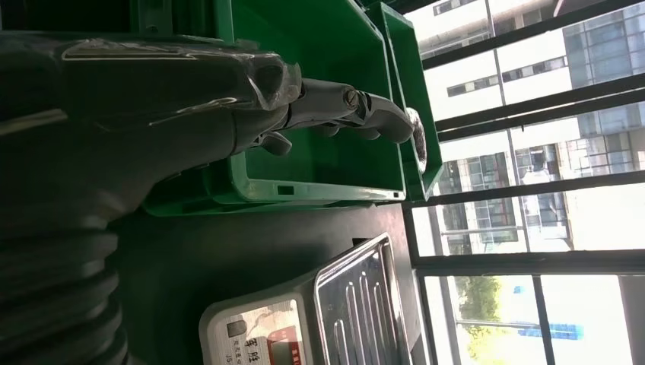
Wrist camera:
Input: The surface at (363, 81) vs the surface at (296, 314), which is nearer the lens?
1: the surface at (296, 314)
2: the surface at (363, 81)
Output: 1
Input: What is the distance between the surface at (296, 314) and the surface at (357, 79), measured point to point?
1: 1454mm
2: 413mm
3: 220mm
4: 775mm
Output: 2
Input: Distance of the surface at (357, 79) from the lens?
1: 575mm
2: 884mm
Output: 1
Input: If I'm looking through this camera, how far away is the surface at (359, 78)?
1: 367mm
2: 573mm
3: 234mm
Output: 2
Input: The surface at (359, 78) is how far from the surface at (363, 81) in mm?
Output: 9mm
